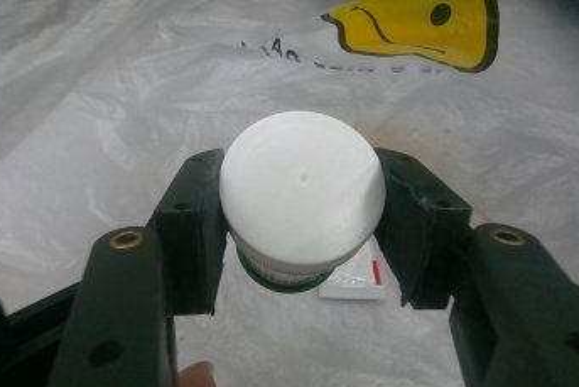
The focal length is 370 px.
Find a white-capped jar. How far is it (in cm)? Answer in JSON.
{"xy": [304, 198], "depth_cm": 7.7}
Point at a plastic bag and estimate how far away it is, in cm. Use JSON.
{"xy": [91, 102], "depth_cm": 29.1}
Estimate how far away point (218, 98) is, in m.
0.293
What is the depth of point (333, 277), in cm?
19.6
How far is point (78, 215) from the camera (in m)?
0.221
